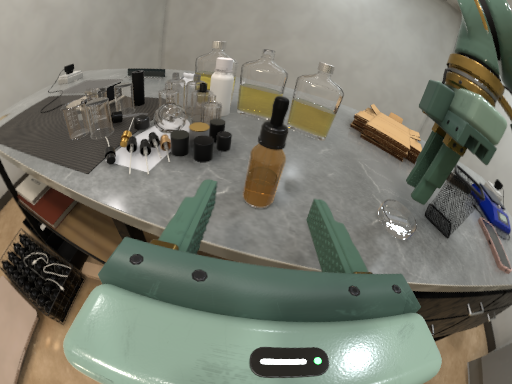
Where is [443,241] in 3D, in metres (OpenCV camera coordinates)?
(0.294, 0.078, 0.226)

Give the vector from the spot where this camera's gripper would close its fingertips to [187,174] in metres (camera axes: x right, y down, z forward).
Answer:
(-0.087, -0.028, 0.084)

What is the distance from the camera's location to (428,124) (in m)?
2.12

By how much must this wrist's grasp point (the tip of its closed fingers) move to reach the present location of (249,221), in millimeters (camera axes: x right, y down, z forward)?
(-12, 22, 49)

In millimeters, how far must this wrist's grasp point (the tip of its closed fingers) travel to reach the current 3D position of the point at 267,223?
56

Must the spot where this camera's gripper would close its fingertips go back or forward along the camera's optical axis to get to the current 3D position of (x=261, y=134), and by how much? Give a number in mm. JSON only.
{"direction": "forward", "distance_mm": 20}

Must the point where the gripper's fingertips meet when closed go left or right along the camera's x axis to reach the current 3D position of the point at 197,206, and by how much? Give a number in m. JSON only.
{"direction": "left", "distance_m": 0.038}

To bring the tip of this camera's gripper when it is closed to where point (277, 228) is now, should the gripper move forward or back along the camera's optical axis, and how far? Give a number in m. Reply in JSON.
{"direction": "forward", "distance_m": 0.048}

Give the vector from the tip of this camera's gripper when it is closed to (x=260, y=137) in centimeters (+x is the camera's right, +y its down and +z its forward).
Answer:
(-0.2, -5.4, 2.3)

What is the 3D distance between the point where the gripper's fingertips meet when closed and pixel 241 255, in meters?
0.06

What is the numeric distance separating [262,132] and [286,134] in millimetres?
20

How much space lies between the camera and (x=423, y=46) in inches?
62.18

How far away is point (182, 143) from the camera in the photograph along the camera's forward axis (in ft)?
0.81

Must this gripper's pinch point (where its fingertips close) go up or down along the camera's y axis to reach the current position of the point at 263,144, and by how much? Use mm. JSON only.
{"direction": "up", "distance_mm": 47}

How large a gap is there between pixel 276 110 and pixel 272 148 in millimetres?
32

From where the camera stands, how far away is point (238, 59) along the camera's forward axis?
2303 mm

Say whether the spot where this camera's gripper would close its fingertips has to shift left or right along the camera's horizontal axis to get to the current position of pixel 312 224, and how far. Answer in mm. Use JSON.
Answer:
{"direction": "right", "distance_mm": 34}

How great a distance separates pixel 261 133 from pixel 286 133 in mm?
21

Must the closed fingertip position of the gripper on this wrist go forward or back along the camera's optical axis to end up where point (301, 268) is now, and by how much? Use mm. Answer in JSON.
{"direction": "forward", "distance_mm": 23}

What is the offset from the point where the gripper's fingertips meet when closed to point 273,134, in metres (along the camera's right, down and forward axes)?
(0.008, -0.054, 0.012)
